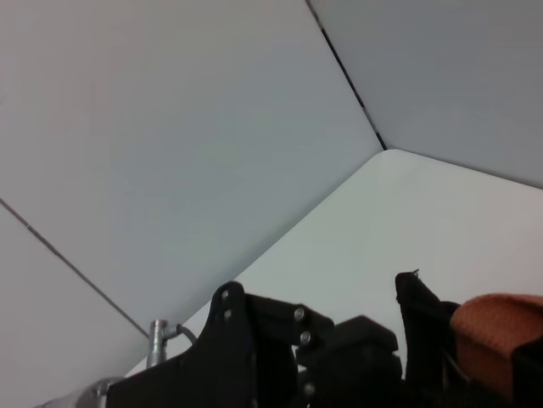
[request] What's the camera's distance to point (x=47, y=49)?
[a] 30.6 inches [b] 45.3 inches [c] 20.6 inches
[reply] [c] 20.6 inches
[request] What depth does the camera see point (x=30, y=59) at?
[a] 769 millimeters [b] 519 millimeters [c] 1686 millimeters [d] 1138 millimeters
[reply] [b] 519 millimeters
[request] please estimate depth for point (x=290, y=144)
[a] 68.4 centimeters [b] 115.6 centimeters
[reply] [a] 68.4 centimeters
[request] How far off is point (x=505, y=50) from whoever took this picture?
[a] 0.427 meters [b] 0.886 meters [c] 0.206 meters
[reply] [a] 0.427 meters
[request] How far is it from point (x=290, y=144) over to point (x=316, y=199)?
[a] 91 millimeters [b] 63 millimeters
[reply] [a] 91 millimeters
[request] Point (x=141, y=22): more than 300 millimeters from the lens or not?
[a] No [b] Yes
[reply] [b] Yes
